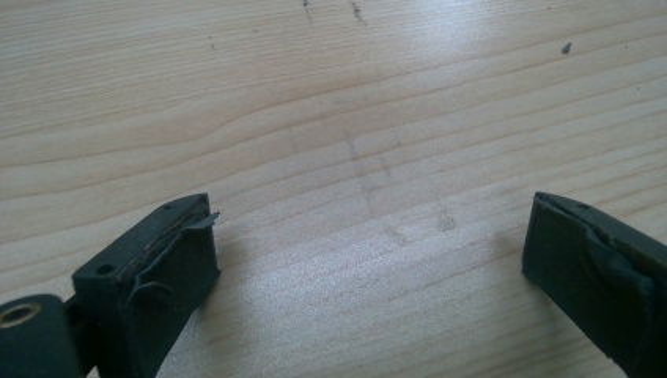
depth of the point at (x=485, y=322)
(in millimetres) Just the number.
95
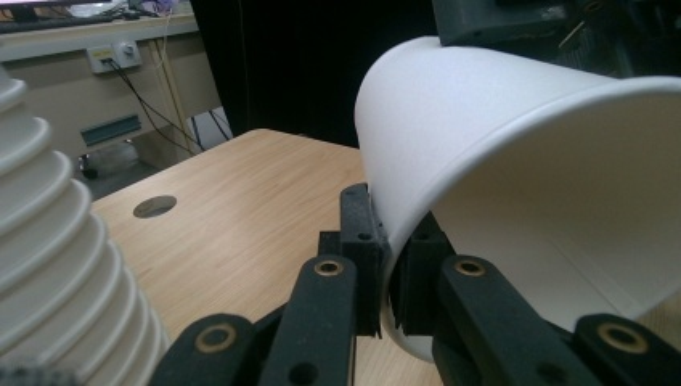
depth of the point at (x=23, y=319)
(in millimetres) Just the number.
99
